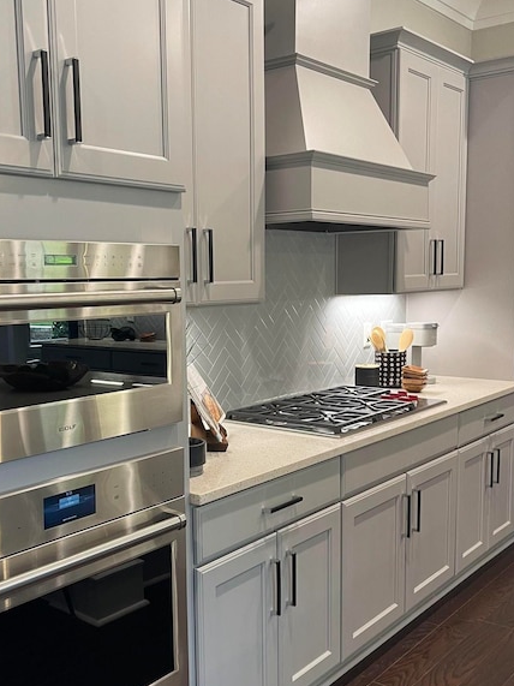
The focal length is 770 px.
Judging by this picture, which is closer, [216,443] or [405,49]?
[216,443]

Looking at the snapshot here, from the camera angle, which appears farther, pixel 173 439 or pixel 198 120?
pixel 198 120

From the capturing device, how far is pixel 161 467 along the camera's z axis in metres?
1.94

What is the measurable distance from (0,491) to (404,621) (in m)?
2.14

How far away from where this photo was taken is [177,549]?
1.99 meters

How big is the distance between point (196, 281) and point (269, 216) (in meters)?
0.47

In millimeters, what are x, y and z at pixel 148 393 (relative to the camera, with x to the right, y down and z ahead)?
(-269, 125, 1894)

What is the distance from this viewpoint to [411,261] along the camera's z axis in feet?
12.2

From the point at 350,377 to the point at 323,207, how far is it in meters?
1.39

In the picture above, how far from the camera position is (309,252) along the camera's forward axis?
11.9ft

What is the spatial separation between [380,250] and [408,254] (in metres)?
0.14

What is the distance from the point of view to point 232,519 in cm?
220

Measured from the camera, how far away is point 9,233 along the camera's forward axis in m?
1.56

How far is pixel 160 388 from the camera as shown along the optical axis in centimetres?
193

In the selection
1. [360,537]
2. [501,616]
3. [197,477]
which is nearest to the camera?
[197,477]

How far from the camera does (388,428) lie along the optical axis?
116 inches

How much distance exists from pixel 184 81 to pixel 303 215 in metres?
0.72

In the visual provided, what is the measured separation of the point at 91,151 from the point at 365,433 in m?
1.55

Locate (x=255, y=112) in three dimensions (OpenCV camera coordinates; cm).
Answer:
(-1, -78, 265)

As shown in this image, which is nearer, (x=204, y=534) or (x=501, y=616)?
(x=204, y=534)

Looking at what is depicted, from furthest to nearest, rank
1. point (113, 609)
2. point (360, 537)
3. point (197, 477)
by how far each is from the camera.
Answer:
point (360, 537)
point (197, 477)
point (113, 609)

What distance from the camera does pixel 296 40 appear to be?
290cm

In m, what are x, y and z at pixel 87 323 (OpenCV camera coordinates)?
(-0.38, -0.04, 1.72)
